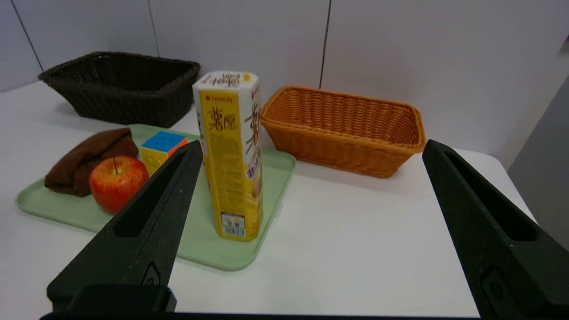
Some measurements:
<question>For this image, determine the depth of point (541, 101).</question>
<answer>roughly 54.8cm</answer>
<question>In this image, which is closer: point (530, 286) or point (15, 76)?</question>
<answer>point (530, 286)</answer>
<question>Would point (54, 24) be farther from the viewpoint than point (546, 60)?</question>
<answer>yes</answer>
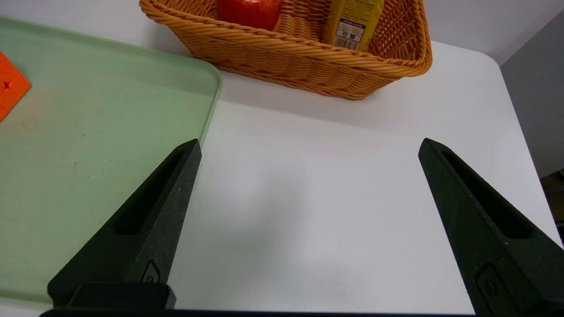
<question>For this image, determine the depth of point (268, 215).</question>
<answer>roughly 27.1cm</answer>
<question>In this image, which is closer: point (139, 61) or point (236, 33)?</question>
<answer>point (236, 33)</answer>
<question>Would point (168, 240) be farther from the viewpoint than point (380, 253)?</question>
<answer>no</answer>
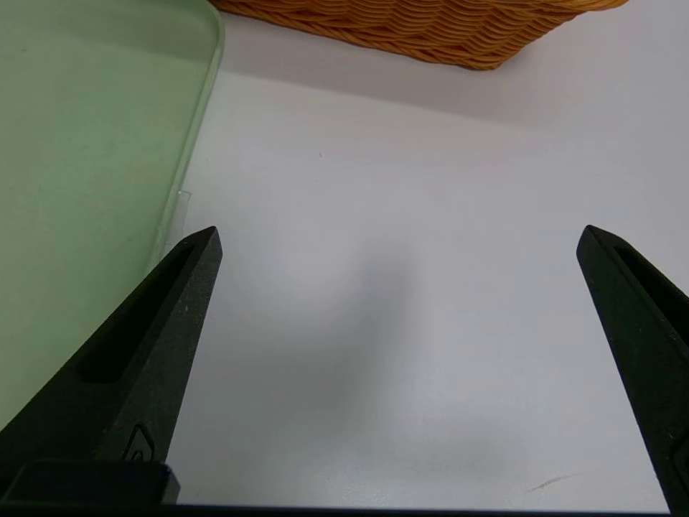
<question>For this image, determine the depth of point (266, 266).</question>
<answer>roughly 23.5cm</answer>
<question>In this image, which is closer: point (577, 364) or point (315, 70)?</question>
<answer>point (577, 364)</answer>
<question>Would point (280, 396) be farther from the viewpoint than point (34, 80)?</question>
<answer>no</answer>
